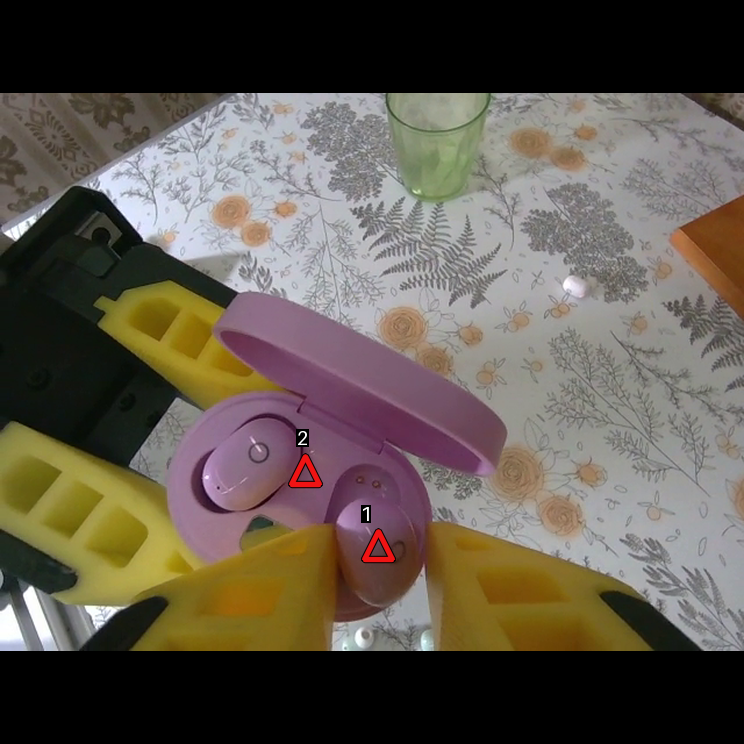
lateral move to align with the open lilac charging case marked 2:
16 millimetres left
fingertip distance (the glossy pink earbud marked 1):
11 millimetres
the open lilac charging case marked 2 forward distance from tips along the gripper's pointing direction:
12 millimetres
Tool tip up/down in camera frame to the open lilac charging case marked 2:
up
